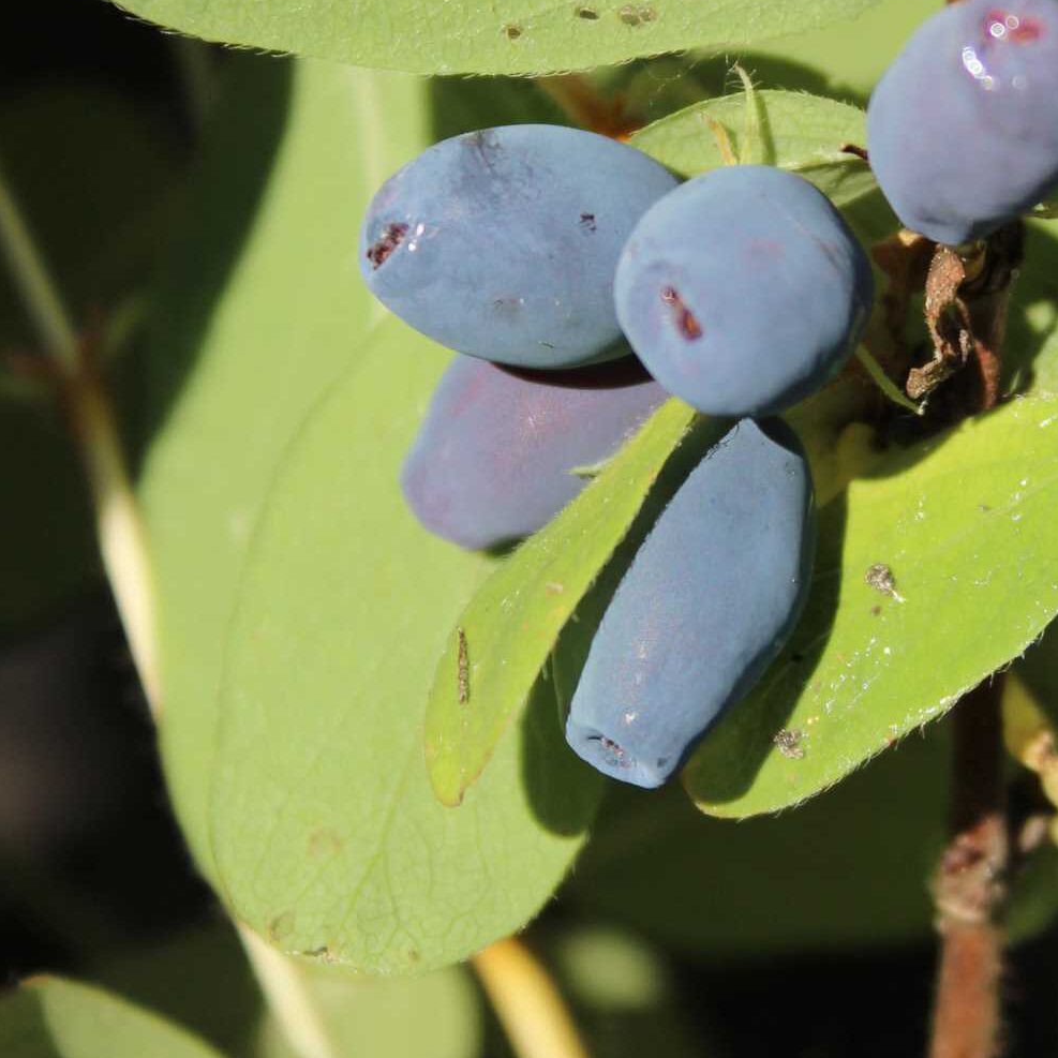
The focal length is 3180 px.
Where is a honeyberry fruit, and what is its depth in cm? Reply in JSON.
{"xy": [699, 607], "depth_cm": 13.0}
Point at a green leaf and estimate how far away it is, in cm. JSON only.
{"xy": [251, 353], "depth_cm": 17.2}
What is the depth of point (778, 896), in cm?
19.6
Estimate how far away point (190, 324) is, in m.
0.176
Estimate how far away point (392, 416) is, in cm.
15.1
